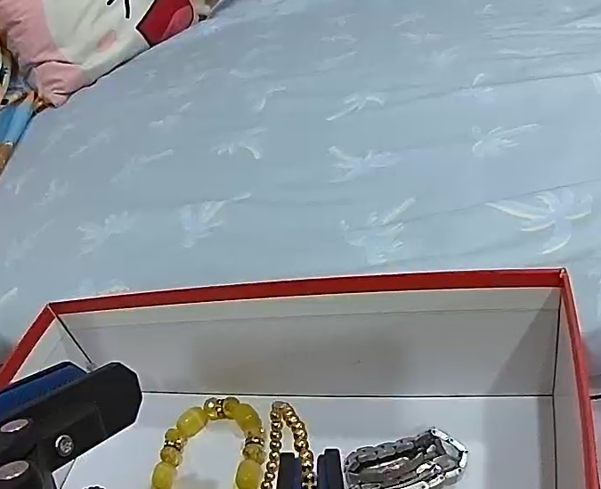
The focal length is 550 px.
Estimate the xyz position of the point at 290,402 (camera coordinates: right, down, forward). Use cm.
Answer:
(-0.4, 6.9, 23.6)

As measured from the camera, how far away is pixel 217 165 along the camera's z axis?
378 mm

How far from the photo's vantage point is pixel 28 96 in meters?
0.71

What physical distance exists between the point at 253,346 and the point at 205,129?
0.26m

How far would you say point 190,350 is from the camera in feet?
0.79

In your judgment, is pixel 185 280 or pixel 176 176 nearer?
pixel 185 280

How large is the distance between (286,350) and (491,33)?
0.41 m

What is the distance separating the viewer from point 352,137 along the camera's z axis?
0.36m

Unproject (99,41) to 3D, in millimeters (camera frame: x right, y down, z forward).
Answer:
(-296, -312, 750)

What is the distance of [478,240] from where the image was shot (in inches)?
9.56

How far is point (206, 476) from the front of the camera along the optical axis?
21.7 cm

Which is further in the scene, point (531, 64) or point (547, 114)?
point (531, 64)

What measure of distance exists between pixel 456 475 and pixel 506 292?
6.8 centimetres

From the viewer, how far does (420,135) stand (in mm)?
339

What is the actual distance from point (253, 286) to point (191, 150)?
23.0 centimetres

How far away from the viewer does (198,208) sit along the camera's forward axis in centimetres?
33.4

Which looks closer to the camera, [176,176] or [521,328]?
[521,328]
